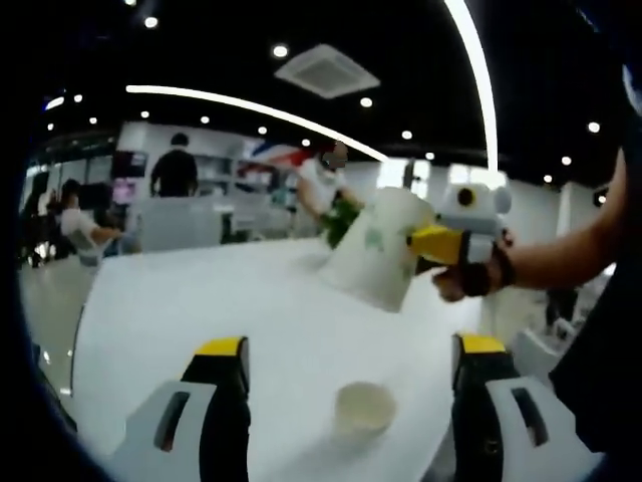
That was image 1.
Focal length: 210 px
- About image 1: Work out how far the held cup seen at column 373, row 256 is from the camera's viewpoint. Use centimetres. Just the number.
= 14.0
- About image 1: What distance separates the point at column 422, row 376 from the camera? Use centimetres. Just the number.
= 36.3
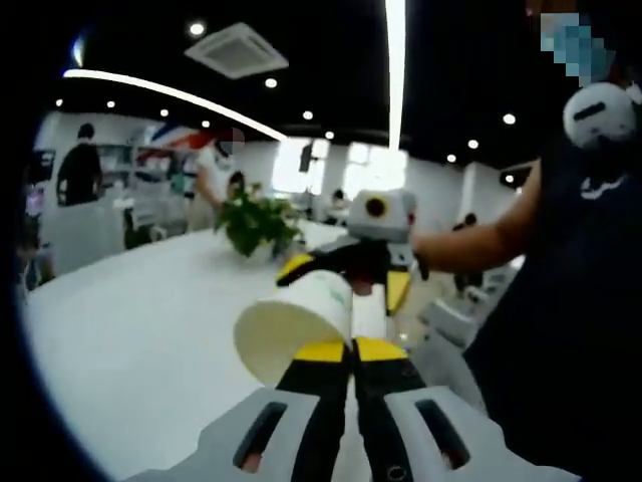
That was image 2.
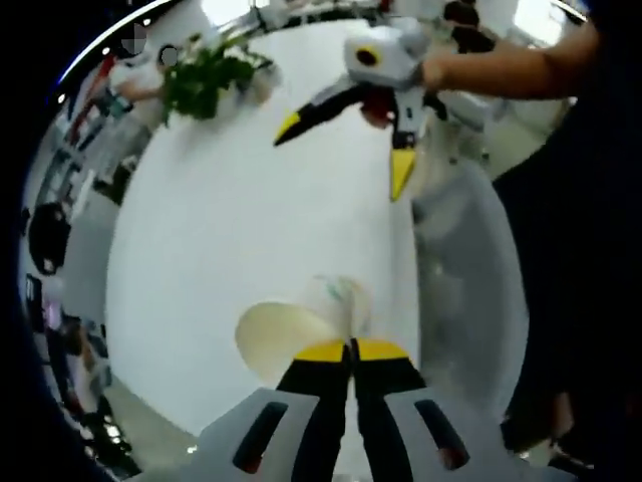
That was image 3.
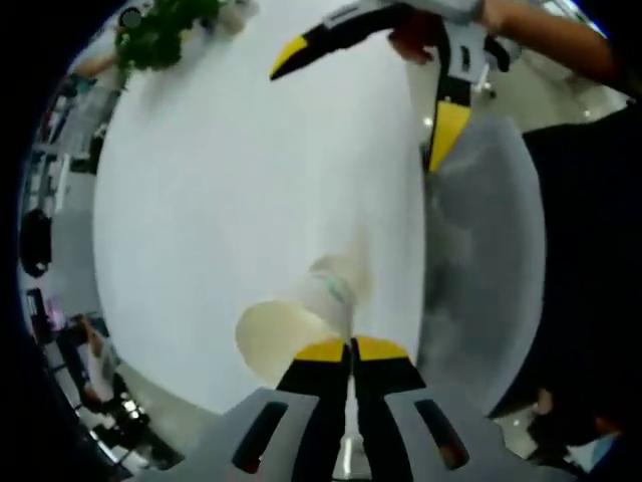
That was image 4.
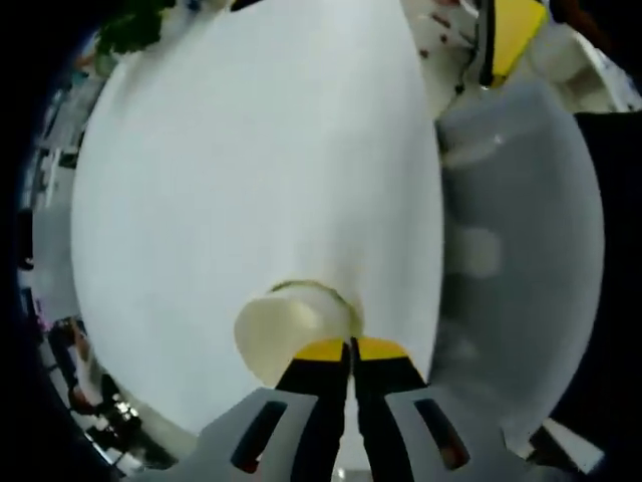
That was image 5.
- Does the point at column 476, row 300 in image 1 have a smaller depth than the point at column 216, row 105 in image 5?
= no
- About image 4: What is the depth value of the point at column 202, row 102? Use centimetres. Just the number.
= 32.9
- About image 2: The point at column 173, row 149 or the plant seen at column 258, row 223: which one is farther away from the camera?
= point at column 173, row 149
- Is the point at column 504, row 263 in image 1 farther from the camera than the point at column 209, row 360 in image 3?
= no
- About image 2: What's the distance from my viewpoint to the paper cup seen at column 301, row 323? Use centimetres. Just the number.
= 9.5
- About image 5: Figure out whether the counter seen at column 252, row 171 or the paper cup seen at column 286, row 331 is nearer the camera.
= paper cup
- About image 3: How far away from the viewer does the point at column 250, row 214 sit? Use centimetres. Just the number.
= 44.9
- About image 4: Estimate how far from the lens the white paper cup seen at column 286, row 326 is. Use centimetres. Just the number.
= 9.6
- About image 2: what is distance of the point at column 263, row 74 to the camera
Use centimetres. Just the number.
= 250.9
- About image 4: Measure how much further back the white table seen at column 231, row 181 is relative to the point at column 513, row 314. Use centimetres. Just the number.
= 12.2
